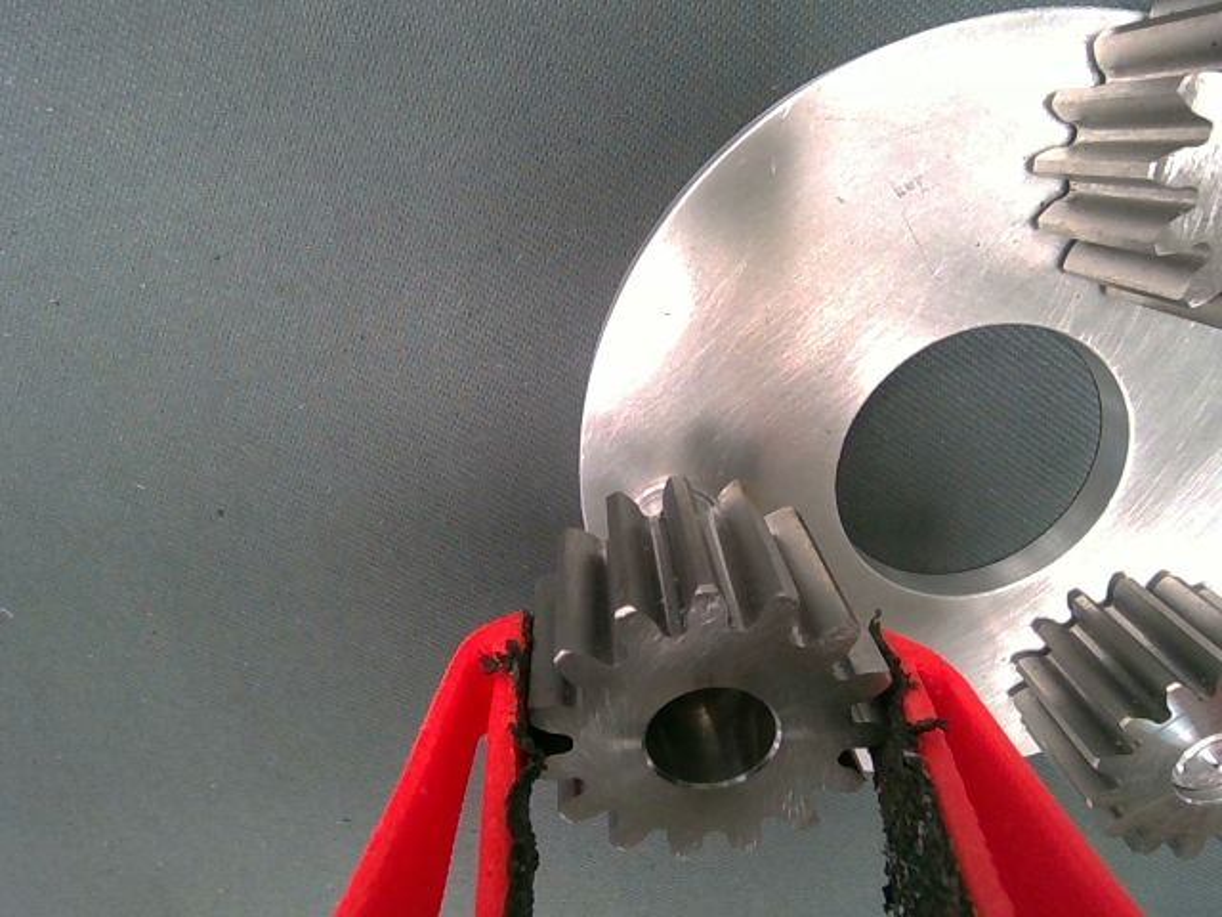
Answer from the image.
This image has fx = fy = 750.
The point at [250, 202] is 0.0 inches above the table.
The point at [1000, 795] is 3.0 inches above the table.
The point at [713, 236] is 0.6 inches above the table.
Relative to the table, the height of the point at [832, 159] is 0.6 inches.
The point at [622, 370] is 0.6 inches above the table.
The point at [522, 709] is 2.5 inches above the table.
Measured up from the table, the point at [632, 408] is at 0.6 inches.
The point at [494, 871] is 3.1 inches above the table.
